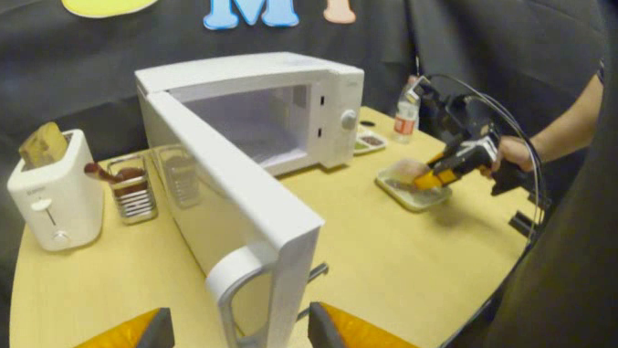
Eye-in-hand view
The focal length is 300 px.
(1) Please report how much more distance separates the camera from the surface at 455,297 than from the door at 239,205.
Solution: 8.7 inches
(2) Which of the surface at 65,279 and the surface at 291,114 is at the greater distance from the camera?
Solution: the surface at 291,114
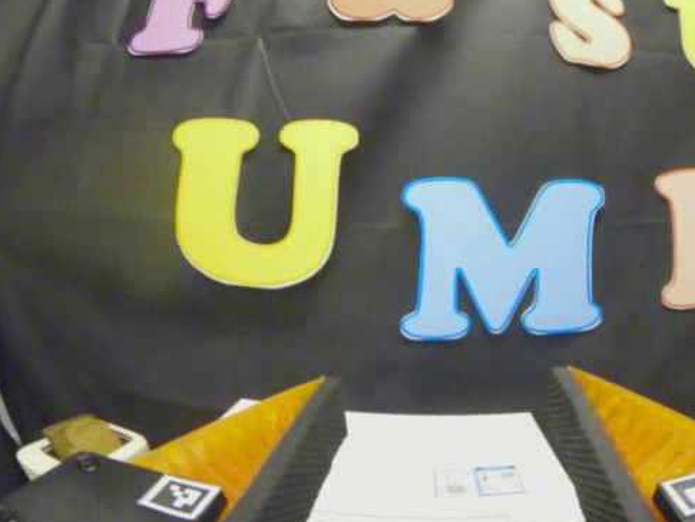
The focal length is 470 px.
(3) Please report how much more distance separates the camera from the surface at 563,201 than from the white microwave oven at 432,509.
Solution: 12.8 inches
(4) Which of the surface at 264,334 and the surface at 619,458 is at the greater distance from the camera?
Solution: the surface at 264,334
